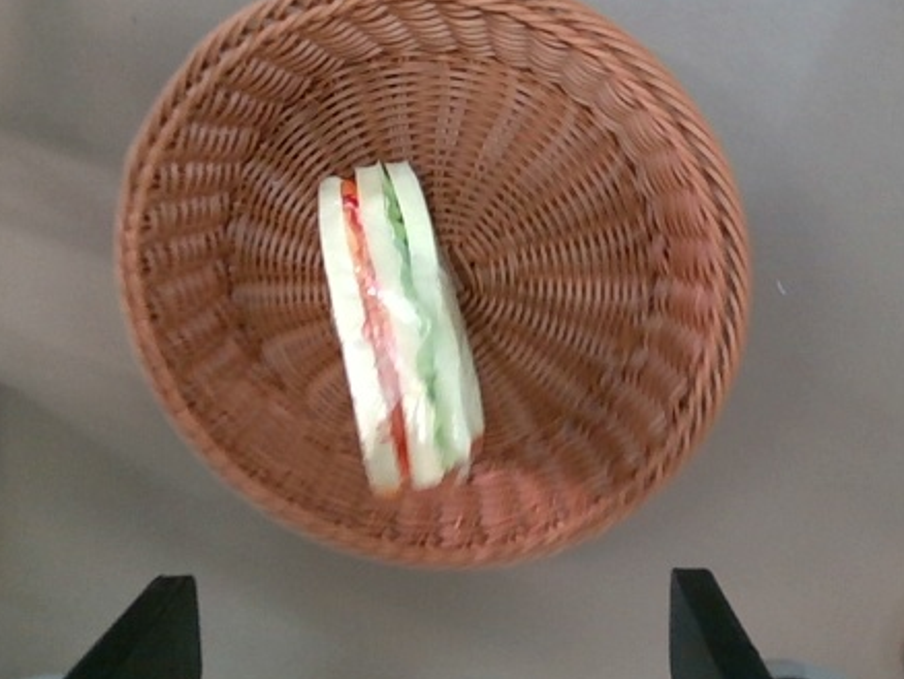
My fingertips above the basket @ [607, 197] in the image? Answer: No.
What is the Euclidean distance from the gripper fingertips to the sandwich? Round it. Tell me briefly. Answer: 0.18 meters, roughly.
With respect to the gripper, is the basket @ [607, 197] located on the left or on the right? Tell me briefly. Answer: Pretty sure it's right.
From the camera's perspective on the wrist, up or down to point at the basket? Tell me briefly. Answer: Up from the camera's view.
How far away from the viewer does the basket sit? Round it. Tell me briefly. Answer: Close to 0.40 meters.
